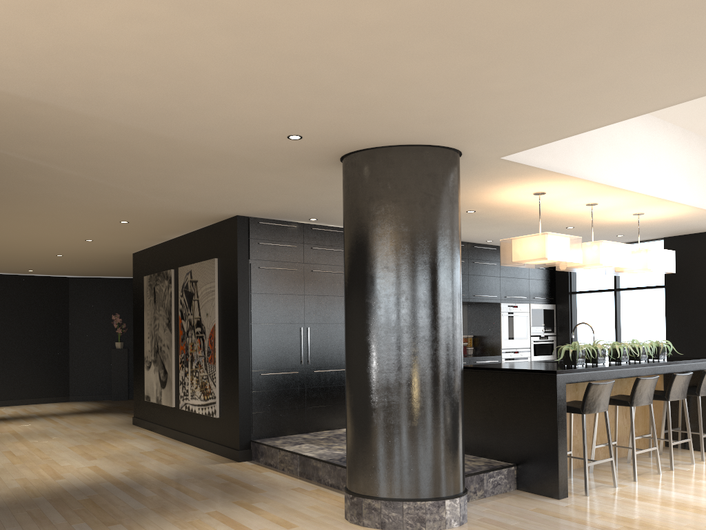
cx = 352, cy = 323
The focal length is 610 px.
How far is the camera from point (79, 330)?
13383 millimetres

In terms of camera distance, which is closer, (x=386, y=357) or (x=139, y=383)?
(x=386, y=357)

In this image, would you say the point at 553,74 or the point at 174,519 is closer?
the point at 553,74

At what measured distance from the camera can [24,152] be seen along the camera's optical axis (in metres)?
4.41

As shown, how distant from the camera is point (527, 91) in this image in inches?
134

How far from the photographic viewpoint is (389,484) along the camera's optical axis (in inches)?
170

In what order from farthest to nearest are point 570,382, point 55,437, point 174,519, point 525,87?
point 55,437 → point 570,382 → point 174,519 → point 525,87

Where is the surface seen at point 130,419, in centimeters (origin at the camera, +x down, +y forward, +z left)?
(163, 1026, 375)

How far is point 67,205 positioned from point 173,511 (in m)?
3.34

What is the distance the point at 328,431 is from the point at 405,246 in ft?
11.8

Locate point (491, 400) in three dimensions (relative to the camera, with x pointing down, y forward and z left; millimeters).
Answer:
(711, 5605, -1279)

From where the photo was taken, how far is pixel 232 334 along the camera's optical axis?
685cm

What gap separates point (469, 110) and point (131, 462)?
524cm

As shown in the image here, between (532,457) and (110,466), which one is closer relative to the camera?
(532,457)

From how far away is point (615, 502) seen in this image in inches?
194

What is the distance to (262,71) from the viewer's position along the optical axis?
122 inches

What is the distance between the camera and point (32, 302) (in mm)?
12895

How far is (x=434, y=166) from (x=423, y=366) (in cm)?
143

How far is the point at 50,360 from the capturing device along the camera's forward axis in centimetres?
1308

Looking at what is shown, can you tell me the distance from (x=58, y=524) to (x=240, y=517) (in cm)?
134

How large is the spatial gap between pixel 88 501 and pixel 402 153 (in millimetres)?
3868

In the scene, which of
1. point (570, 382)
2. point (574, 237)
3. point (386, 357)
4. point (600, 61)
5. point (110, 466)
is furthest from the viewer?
point (110, 466)

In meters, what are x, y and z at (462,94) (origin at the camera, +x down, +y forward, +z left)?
(-1.29, 3.44, -0.62)
